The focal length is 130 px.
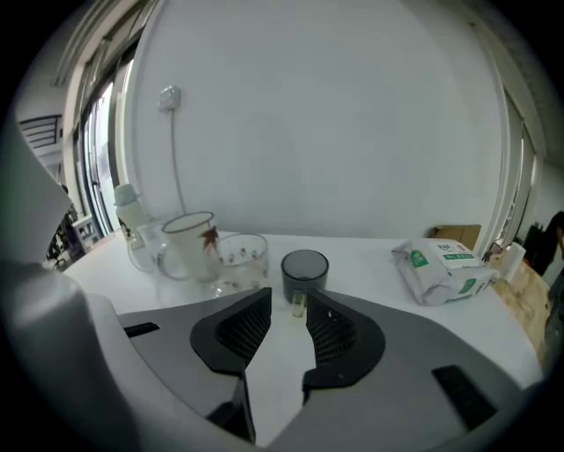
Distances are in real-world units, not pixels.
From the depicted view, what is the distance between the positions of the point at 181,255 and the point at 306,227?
1.214ft

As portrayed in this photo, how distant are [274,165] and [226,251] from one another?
0.922 feet

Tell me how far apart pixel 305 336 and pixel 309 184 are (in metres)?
0.377

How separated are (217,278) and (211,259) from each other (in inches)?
1.62

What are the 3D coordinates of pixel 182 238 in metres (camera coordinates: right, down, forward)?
(-0.129, 0.018, 0.141)

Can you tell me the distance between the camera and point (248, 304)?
0.246ft

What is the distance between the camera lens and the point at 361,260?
20.9 centimetres

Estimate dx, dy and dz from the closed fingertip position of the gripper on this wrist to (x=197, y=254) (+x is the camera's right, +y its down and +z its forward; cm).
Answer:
(-11.2, -1.2, 5.0)

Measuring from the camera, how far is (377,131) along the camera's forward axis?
311 mm

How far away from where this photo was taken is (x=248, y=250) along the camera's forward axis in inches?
10.32

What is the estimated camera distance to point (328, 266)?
13.9 centimetres

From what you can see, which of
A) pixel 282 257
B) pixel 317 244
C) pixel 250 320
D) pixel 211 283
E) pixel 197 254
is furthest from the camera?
pixel 317 244

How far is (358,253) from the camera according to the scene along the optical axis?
0.228 m

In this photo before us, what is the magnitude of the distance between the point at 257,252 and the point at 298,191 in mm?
239

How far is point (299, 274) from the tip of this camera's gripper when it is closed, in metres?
0.032

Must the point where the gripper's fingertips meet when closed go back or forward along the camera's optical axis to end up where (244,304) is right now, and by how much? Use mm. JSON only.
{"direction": "back", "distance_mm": 32}

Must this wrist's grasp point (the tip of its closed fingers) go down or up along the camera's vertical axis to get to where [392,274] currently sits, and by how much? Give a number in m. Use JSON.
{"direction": "down", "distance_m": 0.025}

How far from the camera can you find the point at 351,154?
1.150 ft

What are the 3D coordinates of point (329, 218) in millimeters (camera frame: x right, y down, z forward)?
(143, -20, 433)

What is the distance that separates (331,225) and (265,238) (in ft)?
0.815

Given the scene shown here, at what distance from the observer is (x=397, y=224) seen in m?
0.420

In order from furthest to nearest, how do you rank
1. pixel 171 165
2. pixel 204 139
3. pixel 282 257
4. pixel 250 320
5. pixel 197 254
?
pixel 171 165 > pixel 204 139 > pixel 282 257 > pixel 197 254 > pixel 250 320

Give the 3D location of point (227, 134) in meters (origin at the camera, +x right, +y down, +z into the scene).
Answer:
(-0.187, -0.286, 0.357)

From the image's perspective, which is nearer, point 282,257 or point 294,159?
point 282,257

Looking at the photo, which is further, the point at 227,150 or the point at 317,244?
the point at 227,150

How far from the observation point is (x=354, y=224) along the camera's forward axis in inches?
17.07

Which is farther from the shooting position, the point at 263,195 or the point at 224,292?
the point at 263,195
